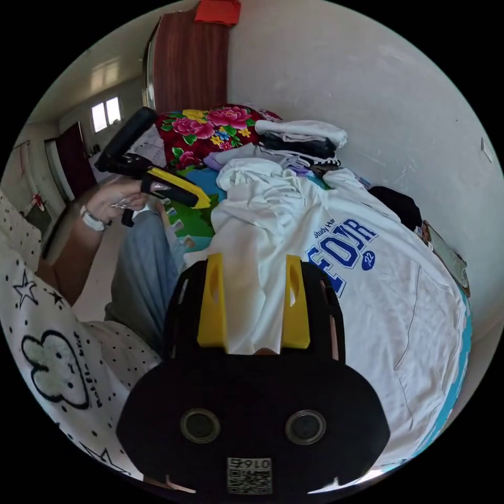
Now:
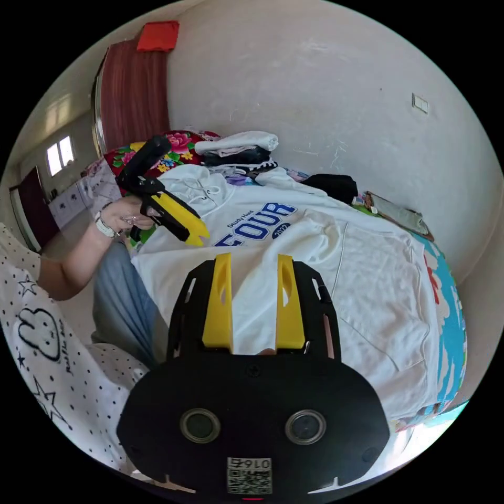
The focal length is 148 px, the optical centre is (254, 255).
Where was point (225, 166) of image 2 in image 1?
[287, 153]
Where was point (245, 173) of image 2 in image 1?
[309, 166]
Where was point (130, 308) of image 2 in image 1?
[155, 289]
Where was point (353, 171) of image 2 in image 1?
[415, 195]
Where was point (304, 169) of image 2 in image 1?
[367, 176]
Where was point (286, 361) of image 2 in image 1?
on the gripper
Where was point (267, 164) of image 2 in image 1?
[331, 160]
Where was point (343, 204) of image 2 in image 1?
[407, 233]
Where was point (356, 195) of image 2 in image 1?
[419, 224]
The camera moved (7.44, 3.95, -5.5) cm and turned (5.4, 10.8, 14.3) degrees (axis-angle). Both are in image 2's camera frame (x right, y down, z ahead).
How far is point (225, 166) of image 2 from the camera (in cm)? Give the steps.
Match in image 1: (287, 153)
Lens distortion: too large to triangulate
Estimated depth ≈ 68.4 cm
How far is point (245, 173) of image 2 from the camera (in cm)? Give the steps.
Match in image 1: (309, 166)
Lens distortion: too large to triangulate
Estimated depth ≈ 66.0 cm
